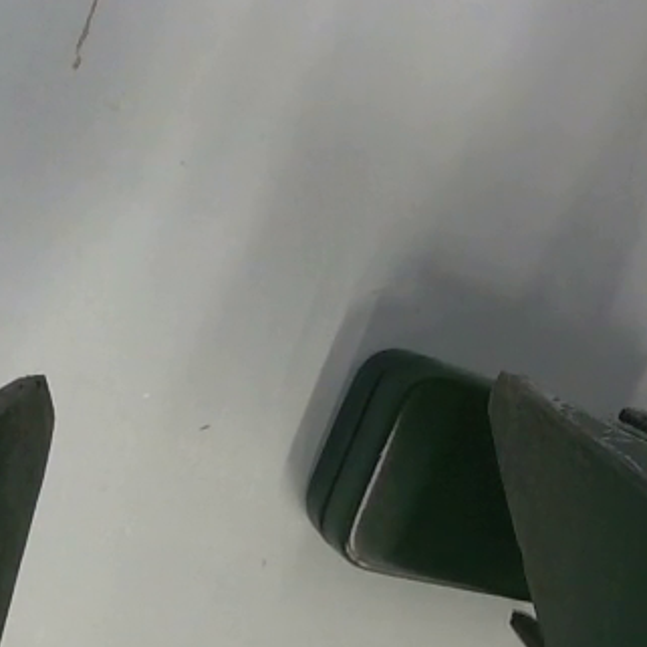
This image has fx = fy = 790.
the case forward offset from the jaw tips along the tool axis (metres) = 0.03
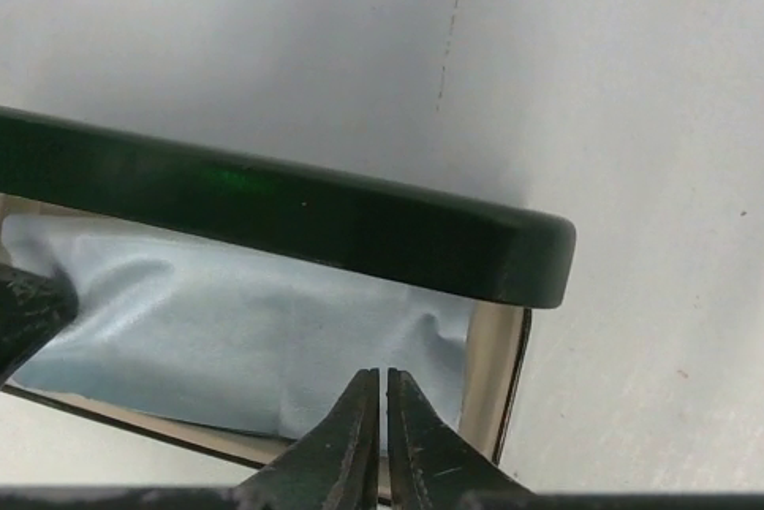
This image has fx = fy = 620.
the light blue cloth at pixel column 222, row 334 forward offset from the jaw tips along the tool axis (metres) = 0.03
